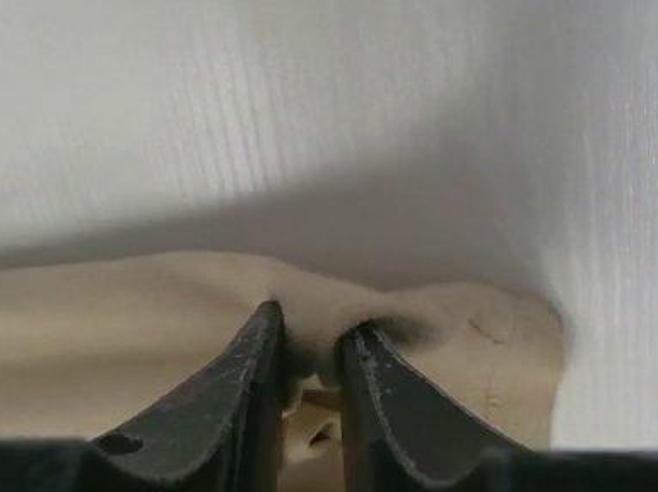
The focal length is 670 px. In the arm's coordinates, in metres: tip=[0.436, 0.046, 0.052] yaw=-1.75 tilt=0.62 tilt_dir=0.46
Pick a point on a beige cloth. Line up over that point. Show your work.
Beige cloth: at (47, 351)
Going straight down, the gripper lands at: (313, 315)
Error right in the picture ≈ -0.083 m
Error up in the picture ≈ -0.030 m
Picture right, in the arm's axes = (cos(yaw), sin(yaw)) = (cos(-1.75), sin(-1.75)) = (-0.178, -0.984)
Picture up, in the arm's axes = (-sin(yaw), cos(yaw)) = (0.984, -0.178)
Move = error right · picture right + error up · picture up = -0.083 · (-0.178, -0.984) + (-0.030) · (0.984, -0.178) = (-0.015, 0.087) m
Goal = tip + move = (0.436, 0.046) + (-0.015, 0.087) = (0.421, 0.133) m
Distance to move = √((-0.015)² + 0.087²) = 0.088 m
Already lined up (within 0.02 m)? 0.088 ≥ 0.02, so no
